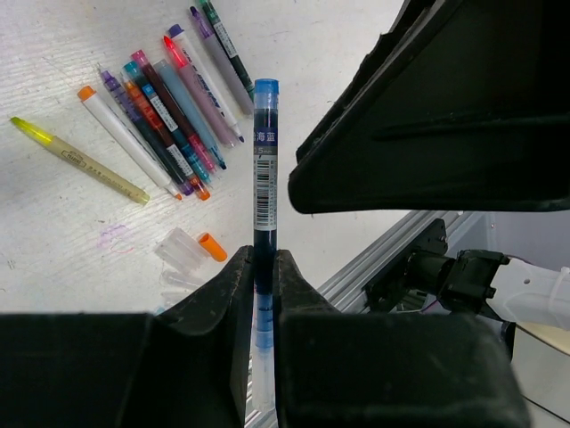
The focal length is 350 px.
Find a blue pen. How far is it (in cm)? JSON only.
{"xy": [165, 70], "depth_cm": 28.0}
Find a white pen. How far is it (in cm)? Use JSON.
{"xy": [101, 111], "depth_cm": 25.7}
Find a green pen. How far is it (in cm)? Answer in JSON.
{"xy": [230, 48], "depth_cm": 30.9}
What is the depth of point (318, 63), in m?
0.382
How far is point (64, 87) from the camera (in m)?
0.249
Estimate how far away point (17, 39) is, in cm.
23.0
